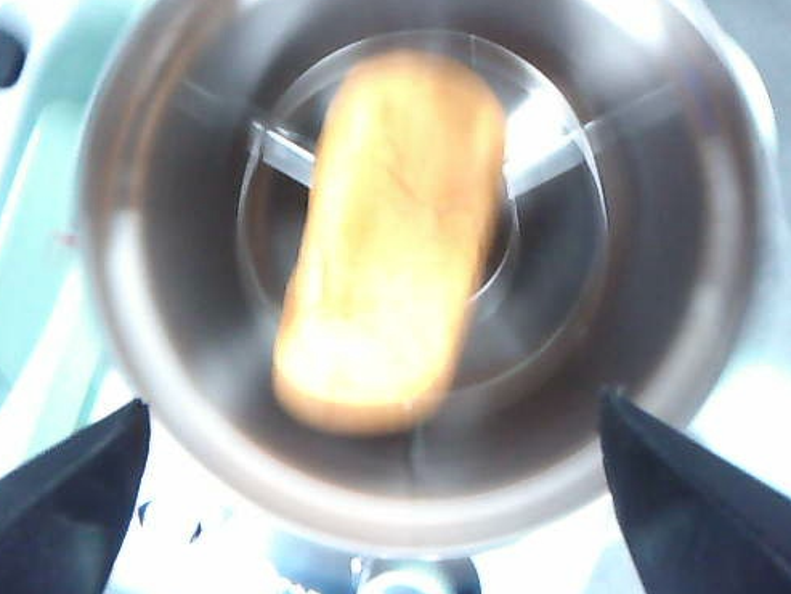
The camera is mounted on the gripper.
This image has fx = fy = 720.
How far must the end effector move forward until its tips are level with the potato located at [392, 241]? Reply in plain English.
Roughly 50 millimeters ahead of the tips.

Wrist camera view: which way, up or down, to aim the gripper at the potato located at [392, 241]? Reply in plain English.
Go up to aim at the potato located at [392, 241].

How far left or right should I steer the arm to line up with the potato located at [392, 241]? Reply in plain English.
It comes to 3 millimeters right.

